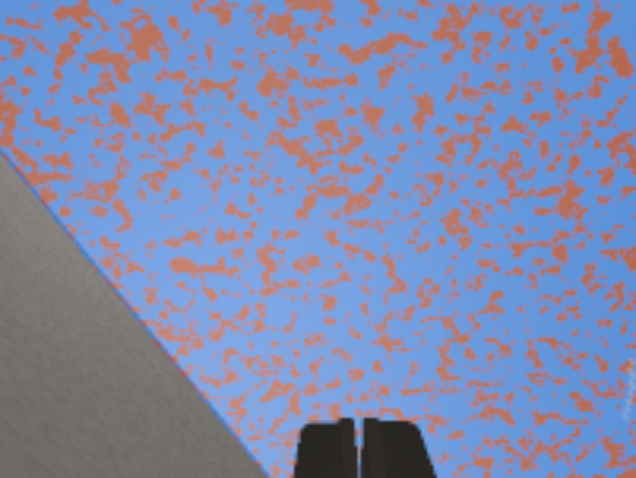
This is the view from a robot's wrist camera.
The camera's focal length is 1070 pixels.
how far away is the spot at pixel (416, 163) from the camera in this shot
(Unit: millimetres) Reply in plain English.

The range from the camera to the spot at pixel (416, 163) is 136mm.

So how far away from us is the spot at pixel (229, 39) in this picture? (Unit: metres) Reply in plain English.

The camera is separated from the spot at pixel (229, 39) by 0.125m.

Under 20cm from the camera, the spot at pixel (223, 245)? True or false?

True.

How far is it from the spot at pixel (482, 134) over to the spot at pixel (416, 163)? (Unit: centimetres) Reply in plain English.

Between the spot at pixel (482, 134) and the spot at pixel (416, 163), the distance is 0.9cm.

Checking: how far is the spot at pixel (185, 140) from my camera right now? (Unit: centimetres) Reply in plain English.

Seen from the camera, the spot at pixel (185, 140) lies at a depth of 13.4cm.

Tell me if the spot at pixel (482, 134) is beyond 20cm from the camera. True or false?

False.

